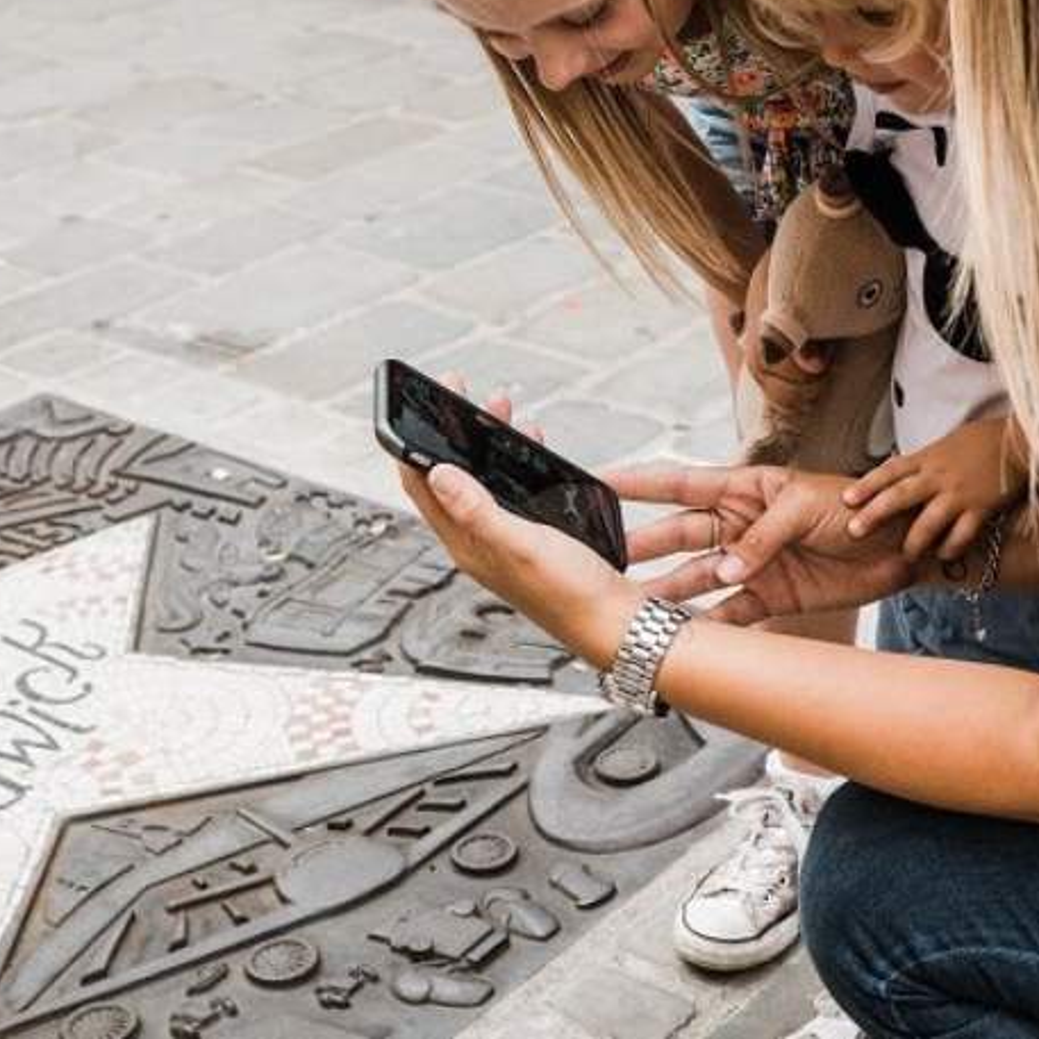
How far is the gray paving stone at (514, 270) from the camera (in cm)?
428.5
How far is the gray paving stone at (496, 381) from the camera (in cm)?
389.8
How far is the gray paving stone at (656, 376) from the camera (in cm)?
383.2
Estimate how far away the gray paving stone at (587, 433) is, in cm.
366.8
